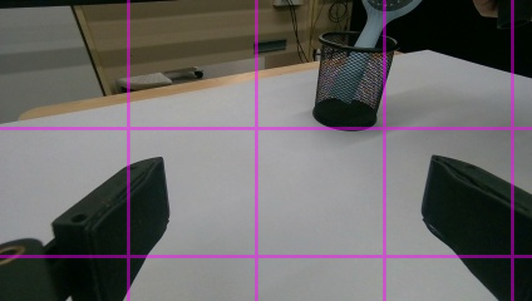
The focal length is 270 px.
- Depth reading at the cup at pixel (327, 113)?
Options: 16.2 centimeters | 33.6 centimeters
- 33.6 centimeters
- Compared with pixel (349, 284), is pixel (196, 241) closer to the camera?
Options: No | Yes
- No
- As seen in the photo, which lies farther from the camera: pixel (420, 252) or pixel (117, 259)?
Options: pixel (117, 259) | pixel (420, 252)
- pixel (420, 252)
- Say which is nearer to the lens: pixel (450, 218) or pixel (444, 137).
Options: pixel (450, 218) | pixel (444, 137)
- pixel (450, 218)
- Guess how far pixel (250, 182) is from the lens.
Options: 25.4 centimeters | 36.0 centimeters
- 25.4 centimeters
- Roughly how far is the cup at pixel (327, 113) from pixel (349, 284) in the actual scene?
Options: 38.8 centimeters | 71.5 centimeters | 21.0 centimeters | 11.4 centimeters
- 21.0 centimeters
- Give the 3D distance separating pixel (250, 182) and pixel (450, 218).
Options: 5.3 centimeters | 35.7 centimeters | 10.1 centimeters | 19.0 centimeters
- 19.0 centimeters
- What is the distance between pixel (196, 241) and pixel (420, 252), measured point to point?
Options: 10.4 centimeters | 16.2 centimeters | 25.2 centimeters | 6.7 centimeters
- 16.2 centimeters
